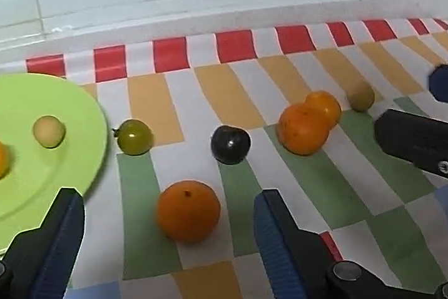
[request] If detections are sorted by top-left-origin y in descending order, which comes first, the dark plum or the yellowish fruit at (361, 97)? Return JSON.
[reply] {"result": "the dark plum"}
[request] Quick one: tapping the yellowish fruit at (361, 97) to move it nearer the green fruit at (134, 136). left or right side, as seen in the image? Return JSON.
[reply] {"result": "right"}
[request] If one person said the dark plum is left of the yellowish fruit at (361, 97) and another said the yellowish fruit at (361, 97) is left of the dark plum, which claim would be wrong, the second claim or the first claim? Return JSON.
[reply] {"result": "the second claim"}
